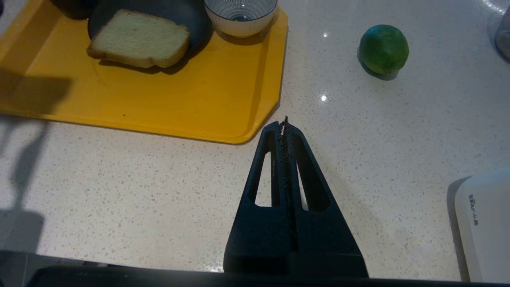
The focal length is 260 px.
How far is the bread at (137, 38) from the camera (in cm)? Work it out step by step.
Physical size ≈ 13.3 cm
Edge pixels: (99, 31), (187, 49)
Apparent size = √((187 − 99)² + (49 − 31)²) = 90 px
Distance = focal length × physical size ÷ apparent size = 260 × 13.3 ÷ 90 = 38.4 cm
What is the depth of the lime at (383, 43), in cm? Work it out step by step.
Physical size ≈ 7.0 cm
Edge pixels: (383, 24), (383, 74)
Apparent size = 74 − 24 = 50 px
Distance = focal length × physical size ÷ apparent size = 260 × 7.0 ÷ 50 = 36.4 cm
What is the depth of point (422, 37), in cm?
43.1
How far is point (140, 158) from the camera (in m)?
0.336
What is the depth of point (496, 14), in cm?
45.6
